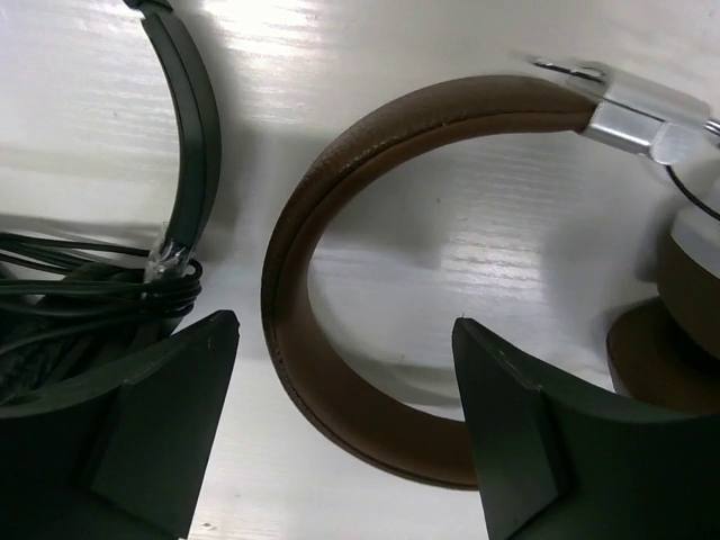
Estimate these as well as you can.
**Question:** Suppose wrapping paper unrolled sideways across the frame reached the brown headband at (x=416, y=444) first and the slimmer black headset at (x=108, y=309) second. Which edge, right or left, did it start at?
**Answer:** right

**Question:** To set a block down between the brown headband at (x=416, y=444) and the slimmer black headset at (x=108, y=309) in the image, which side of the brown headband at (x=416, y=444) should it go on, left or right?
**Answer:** left

